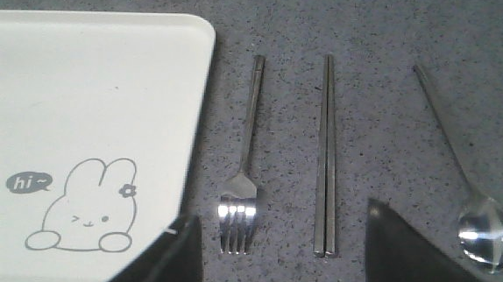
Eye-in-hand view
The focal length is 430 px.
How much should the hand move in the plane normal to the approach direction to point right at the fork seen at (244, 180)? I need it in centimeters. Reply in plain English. It's 2.7 cm left and 6.9 cm down in the gripper's frame.
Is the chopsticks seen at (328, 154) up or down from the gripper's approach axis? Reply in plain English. It's down.
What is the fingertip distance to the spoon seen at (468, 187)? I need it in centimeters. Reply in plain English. Looks like 22.3 cm.
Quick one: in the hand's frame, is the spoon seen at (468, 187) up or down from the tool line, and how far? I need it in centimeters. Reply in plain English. Move 7.4 cm down.
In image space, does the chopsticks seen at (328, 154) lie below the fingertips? No.
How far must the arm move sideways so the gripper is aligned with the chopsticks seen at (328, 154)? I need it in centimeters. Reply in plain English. Roughly 3.3 cm right.
